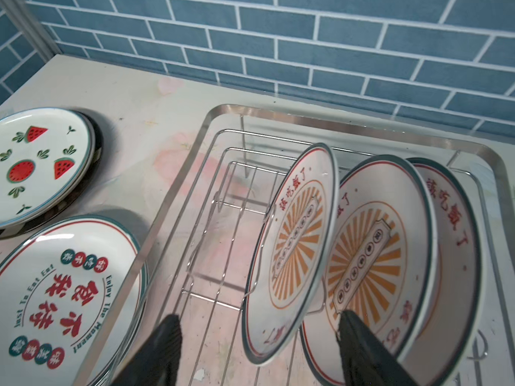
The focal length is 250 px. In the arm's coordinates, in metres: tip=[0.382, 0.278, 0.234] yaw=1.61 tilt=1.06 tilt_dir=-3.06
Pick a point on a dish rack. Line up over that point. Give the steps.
Dish rack: at (200, 241)
Where the gripper would land: (265, 343)
Error right in the image ≈ -0.087 m
Error up in the image ≈ 0.115 m
Image right, in the arm's axes = (cos(yaw), sin(yaw)) = (cos(1.61), sin(1.61)) = (-0.039, 0.999)
Image up, in the arm's axes = (-sin(yaw), cos(yaw)) = (-0.999, -0.039)
Move = error right × image right + error up × image up = -0.087 × (-0.039, 0.999) + 0.115 × (-0.999, -0.039) = (-0.111, -0.091) m
Goal = tip + move = (0.382, 0.278) + (-0.111, -0.091) = (0.271, 0.187) m
Length of the move = √((-0.111)² + (-0.091)²) = 0.144 m
Lined up before moving (within 0.02 m)? 0.144 ≥ 0.02, so no
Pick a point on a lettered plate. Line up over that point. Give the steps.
Lettered plate: at (44, 299)
Where the gripper would land: (265, 343)
Error right in the image ≈ -0.275 m
Error up in the image ≈ 0.052 m
Image right, in the arm's axes = (cos(yaw), sin(yaw)) = (cos(1.61), sin(1.61)) = (-0.039, 0.999)
Image up, in the arm's axes = (-sin(yaw), cos(yaw)) = (-0.999, -0.039)
Move = error right × image right + error up × image up = -0.275 × (-0.039, 0.999) + 0.052 × (-0.999, -0.039) = (-0.041, -0.277) m
Goal = tip + move = (0.382, 0.278) + (-0.041, -0.277) = (0.341, 0.001) m
Length of the move = √((-0.041)² + (-0.277)²) = 0.280 m
Lined up before moving (within 0.02 m)? 0.280 ≥ 0.02, so no
